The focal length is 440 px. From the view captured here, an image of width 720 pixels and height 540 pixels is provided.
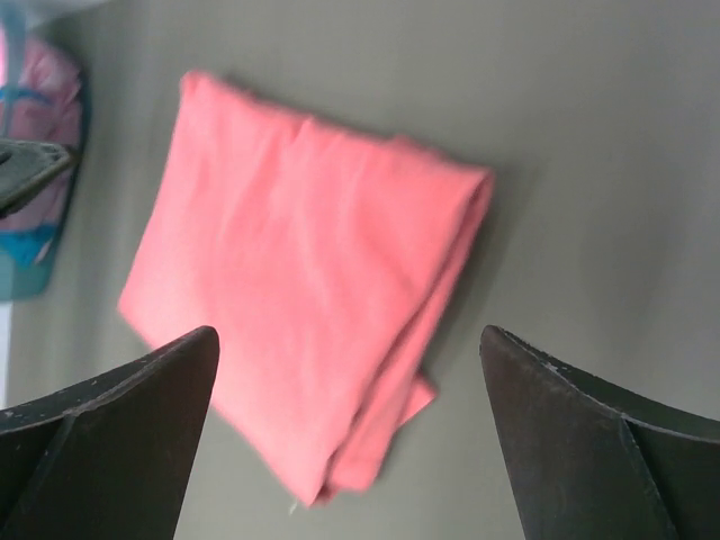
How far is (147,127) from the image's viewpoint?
421mm

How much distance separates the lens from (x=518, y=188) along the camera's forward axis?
217 millimetres

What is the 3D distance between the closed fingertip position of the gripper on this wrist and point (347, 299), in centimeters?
9.4

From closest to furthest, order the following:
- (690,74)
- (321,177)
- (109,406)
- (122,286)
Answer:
(109,406), (690,74), (321,177), (122,286)

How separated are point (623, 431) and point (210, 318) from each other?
279 mm

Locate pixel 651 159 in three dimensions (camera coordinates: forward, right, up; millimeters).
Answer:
(184, 124, 49)

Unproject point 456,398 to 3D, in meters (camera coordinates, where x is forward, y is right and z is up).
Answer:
(0.235, 0.051, -0.067)

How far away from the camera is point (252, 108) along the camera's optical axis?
0.304m

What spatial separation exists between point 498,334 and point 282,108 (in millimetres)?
246

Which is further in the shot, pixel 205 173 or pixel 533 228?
pixel 205 173

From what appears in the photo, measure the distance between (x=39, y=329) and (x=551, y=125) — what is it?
0.657 meters

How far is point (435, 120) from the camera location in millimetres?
244

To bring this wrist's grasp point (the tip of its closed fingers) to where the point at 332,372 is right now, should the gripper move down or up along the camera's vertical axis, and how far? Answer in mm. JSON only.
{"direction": "down", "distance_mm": 36}

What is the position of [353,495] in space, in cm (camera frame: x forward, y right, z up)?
(27.5, -0.4, -13.9)

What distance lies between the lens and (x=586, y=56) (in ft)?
0.654

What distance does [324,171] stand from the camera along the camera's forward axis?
0.263m

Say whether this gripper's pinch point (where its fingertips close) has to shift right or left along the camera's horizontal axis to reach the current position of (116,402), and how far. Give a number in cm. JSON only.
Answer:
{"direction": "left", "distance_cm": 4.3}

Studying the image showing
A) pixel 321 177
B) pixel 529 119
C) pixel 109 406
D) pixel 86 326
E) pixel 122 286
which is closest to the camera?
pixel 109 406

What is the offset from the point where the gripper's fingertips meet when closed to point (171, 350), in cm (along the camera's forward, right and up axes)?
(-3.5, -4.5, 0.0)

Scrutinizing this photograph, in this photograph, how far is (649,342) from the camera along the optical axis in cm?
18.5

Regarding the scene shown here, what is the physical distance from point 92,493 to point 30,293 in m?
0.628

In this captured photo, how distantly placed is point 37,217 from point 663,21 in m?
0.590

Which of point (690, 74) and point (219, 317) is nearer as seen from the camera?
point (690, 74)

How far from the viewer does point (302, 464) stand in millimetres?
262

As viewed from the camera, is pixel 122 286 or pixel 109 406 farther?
pixel 122 286

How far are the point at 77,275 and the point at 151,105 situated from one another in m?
0.230

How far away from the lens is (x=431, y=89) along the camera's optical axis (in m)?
0.245
